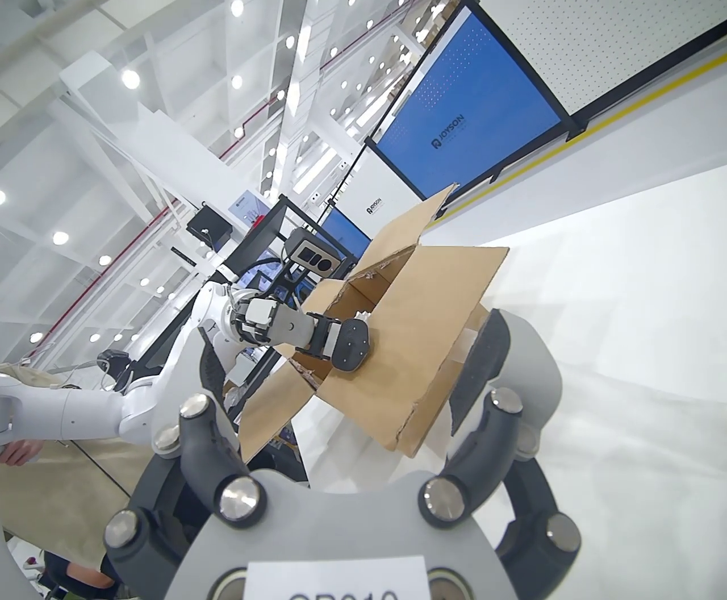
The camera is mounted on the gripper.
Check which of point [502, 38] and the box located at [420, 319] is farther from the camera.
point [502, 38]
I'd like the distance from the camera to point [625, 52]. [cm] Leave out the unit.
134.3
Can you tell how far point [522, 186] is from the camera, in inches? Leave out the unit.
76.5
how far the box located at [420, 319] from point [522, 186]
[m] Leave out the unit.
2.186
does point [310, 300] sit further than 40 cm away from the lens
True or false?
True.
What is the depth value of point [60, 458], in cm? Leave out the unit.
60.5
